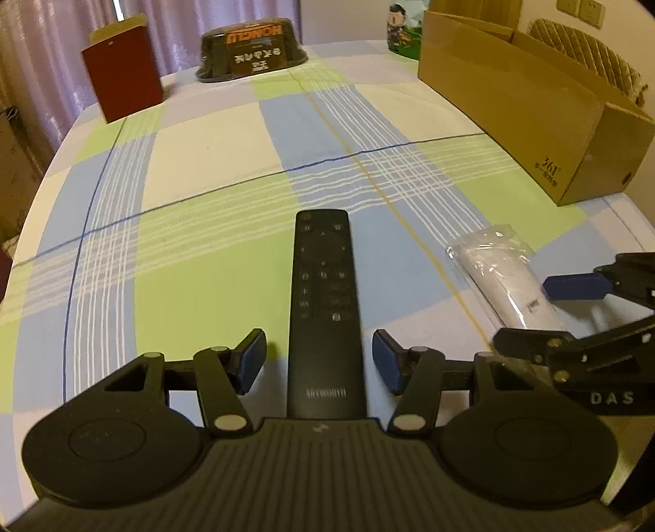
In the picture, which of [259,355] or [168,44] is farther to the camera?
[168,44]

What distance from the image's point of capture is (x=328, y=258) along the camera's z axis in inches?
7.53

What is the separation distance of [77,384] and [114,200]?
7.70 inches

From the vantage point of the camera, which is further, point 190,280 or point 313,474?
point 190,280

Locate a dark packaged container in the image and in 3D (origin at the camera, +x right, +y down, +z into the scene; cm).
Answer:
[249,53], at (-12.1, -35.5, 42.4)

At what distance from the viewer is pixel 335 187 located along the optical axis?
0.863 feet

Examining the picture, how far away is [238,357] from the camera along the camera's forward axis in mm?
108

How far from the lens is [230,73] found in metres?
0.43

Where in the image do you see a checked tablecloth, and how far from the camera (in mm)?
[213, 172], 282 mm

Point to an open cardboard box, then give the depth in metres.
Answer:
(523, 119), 0.257 metres

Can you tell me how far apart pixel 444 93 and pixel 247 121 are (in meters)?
0.29

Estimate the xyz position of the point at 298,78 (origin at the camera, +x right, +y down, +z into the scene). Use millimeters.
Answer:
(-36, -293, 427)

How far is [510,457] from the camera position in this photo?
42 millimetres

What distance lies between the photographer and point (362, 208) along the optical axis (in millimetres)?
246

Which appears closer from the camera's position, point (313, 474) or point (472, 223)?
point (313, 474)

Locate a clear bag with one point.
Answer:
(503, 282)

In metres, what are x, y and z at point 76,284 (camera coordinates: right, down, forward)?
(-0.214, 0.020, 0.205)

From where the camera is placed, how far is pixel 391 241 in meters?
0.22

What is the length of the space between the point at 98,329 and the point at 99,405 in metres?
0.17

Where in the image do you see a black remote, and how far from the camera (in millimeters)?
(323, 310), 165 millimeters

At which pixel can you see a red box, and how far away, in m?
(122,77), 0.337 m

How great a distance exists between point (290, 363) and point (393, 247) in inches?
4.66

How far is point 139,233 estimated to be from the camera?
0.776 feet
